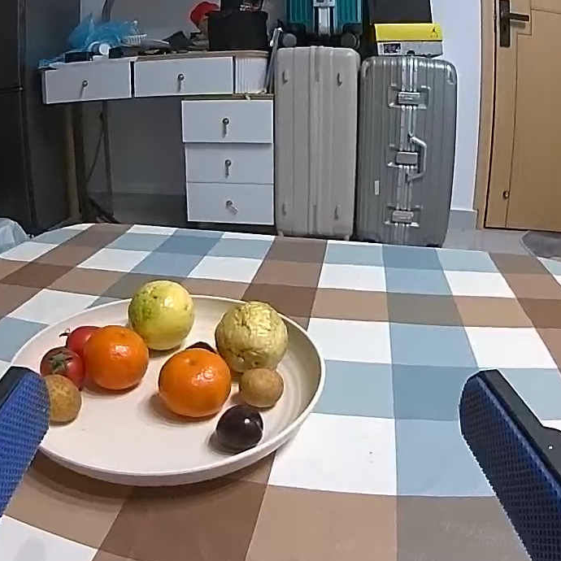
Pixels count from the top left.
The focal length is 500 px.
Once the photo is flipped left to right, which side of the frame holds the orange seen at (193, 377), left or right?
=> Right
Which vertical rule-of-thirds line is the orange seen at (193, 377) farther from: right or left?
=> Right
